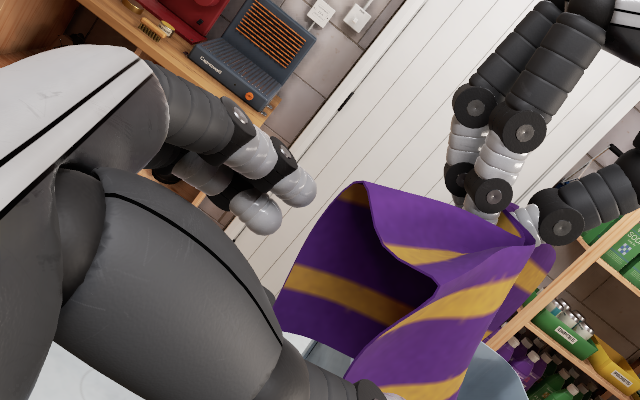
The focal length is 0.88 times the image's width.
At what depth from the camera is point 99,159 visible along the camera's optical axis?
0.308ft

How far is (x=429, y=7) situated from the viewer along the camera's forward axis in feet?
6.680

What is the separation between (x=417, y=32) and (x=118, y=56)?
2074mm

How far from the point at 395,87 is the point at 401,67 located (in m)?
0.077

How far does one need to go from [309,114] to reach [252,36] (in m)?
0.383

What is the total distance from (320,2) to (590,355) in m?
1.739

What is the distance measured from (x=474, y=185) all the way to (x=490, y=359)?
73.2 cm

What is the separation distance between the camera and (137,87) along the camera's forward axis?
115 millimetres

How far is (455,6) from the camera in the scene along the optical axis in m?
2.028

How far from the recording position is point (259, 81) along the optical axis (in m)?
2.001

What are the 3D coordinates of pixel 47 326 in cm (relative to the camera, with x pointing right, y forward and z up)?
(-3.5, 7.2, -1.6)

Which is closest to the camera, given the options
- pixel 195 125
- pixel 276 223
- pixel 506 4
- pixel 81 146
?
pixel 81 146

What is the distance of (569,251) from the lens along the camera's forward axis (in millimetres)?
2423

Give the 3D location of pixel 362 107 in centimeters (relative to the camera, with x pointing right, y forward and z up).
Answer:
(16.4, 217.6, 35.7)

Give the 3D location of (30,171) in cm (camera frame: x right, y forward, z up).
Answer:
(-3.8, 7.4, 0.4)

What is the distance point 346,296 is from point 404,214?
0.050m

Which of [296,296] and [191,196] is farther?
[191,196]

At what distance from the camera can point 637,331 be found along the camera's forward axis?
8.297 ft

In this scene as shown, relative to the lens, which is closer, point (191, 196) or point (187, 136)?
point (187, 136)

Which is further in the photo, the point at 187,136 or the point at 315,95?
the point at 315,95

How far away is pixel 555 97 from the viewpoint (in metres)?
0.190

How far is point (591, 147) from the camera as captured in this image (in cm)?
214.6

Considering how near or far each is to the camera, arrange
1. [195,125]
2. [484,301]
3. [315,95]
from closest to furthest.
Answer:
[195,125] → [484,301] → [315,95]
